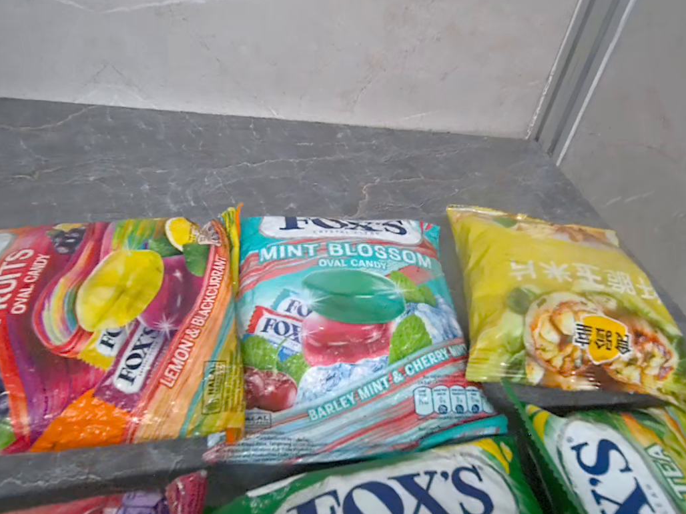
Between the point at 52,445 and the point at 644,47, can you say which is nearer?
the point at 52,445

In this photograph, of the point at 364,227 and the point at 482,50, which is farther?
the point at 482,50

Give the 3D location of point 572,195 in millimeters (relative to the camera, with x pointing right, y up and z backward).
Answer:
(212, 52, -405)

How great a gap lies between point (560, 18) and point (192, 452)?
0.489 m

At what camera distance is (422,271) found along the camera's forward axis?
248 millimetres

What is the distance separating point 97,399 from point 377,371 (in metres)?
0.114

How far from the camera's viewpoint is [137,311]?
7.70 inches

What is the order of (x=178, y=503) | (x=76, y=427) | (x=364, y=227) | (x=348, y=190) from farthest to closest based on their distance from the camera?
(x=348, y=190) → (x=364, y=227) → (x=76, y=427) → (x=178, y=503)

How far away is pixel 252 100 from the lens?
0.458m

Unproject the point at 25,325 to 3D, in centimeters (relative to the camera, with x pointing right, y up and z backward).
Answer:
(-12.6, -2.7, -18.7)

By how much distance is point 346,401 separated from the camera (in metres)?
0.201

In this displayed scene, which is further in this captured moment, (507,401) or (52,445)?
(507,401)

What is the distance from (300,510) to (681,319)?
0.956ft

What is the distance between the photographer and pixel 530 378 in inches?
8.07

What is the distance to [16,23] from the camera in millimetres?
402

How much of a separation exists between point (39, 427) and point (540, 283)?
228 mm

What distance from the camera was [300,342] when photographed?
0.677ft

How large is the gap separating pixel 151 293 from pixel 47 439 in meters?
0.065

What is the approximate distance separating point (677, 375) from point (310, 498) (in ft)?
0.635

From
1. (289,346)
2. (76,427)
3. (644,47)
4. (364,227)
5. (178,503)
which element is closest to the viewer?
(178,503)

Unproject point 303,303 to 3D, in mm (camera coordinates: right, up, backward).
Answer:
(-18, -22, -217)

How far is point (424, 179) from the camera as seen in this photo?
390 mm

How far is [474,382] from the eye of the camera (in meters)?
0.209
